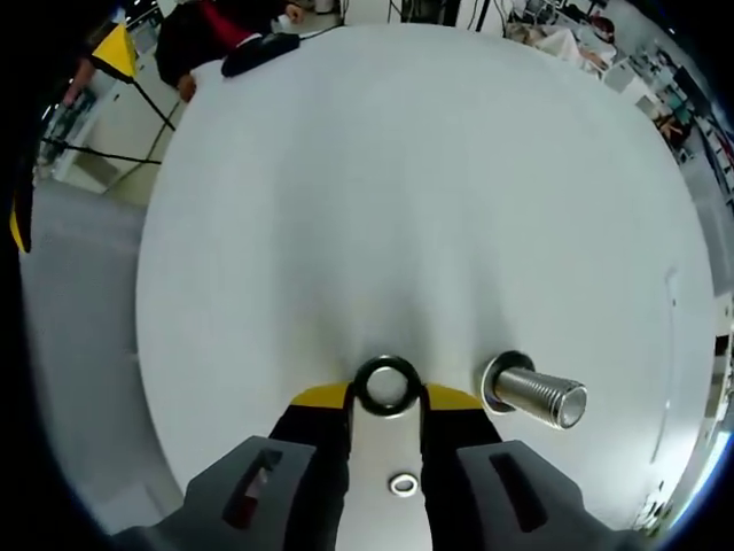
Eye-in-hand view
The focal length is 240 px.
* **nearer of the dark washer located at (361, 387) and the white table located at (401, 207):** the dark washer
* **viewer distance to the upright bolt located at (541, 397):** 0.069 meters
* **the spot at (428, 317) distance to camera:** 0.129 meters
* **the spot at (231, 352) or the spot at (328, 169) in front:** the spot at (231, 352)
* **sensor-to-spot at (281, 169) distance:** 0.149 meters
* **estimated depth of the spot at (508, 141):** 0.153 meters
